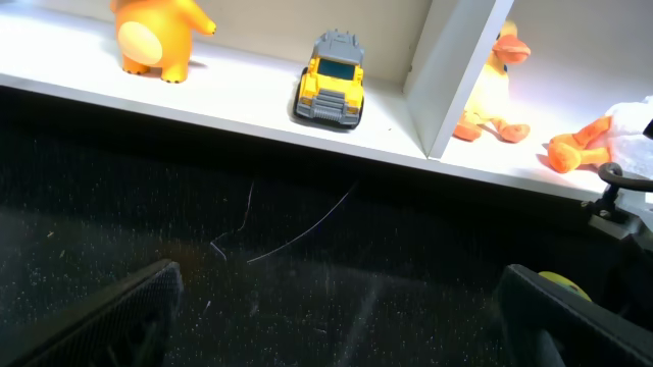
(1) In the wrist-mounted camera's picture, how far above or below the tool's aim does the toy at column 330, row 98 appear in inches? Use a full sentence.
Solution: From the hand camera's perspective, the toy at column 330, row 98 is offset from the gripper centerline by 0.6 inches up.
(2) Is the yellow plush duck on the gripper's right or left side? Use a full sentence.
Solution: To reach the yellow plush duck, the hand has to go right.
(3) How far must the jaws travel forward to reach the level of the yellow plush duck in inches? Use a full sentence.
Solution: The approach depth from the fingertips to the yellow plush duck is about 11.3 inches.
